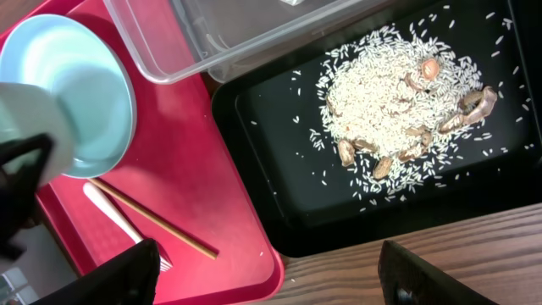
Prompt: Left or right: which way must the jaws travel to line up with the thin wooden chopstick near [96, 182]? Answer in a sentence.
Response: To line up with the thin wooden chopstick near [96, 182], the gripper must shift left.

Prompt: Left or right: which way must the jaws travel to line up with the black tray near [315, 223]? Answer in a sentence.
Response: To line up with the black tray near [315, 223], the gripper must shift right.

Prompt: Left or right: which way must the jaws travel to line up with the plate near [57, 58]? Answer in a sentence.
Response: To line up with the plate near [57, 58], the gripper must shift left.

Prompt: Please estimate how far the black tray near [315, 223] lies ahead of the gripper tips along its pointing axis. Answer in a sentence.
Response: Along the tool axis, the black tray near [315, 223] sits beyond the tool tip by 6.8 in.

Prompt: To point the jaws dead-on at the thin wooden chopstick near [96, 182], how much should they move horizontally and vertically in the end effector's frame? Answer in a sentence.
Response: Move the gripper 8.7 in to the left and 4.3 in down.

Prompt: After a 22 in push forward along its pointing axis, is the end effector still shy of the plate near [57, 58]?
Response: no

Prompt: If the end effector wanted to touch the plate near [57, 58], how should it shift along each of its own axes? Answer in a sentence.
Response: Shift 9.7 in to the left, 1.5 in up and 10.1 in forward.

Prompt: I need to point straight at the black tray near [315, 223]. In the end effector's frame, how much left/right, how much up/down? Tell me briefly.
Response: Go 2.0 in to the right and 5.0 in down.

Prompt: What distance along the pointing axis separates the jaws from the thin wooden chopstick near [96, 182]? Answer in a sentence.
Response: For the fingertips to be even with the thin wooden chopstick near [96, 182], the arm must advance 9.0 in.

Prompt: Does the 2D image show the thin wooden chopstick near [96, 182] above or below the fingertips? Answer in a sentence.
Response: In the 2D image, the thin wooden chopstick near [96, 182] is above the fingertips.

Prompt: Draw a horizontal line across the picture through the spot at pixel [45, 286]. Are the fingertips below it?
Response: No.

